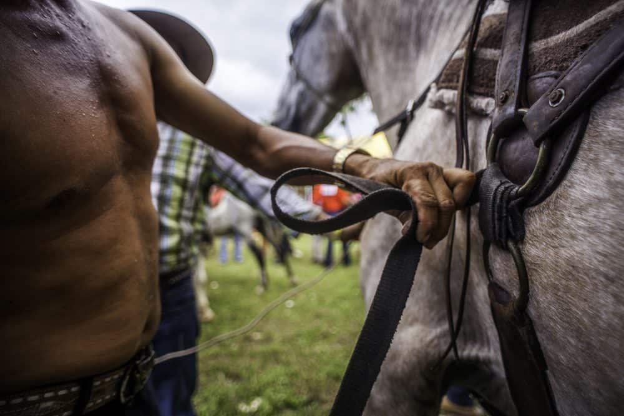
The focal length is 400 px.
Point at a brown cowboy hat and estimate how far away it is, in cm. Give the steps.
Position in the image: (182, 40)
Edges: (131, 9), (211, 69)
Size in the image = sqrt((211 - 131)^2 + (69 - 9)^2) = 100 px
Real size ≈ 30.8 cm
Distance = focal length * real size / size in the image = 400 * 30.8 / 100 = 123.2 cm
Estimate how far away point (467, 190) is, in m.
0.596
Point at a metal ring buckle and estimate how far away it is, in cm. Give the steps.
Position in the image: (538, 163)
Edges: (493, 132), (541, 178)
Size in the image = sqrt((541 - 493)^2 + (178 - 132)^2) = 66 px
Real size ≈ 8.9 cm
Distance = focal length * real size / size in the image = 400 * 8.9 / 66 = 53.9 cm
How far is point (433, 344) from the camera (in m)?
0.729
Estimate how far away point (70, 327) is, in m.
0.623
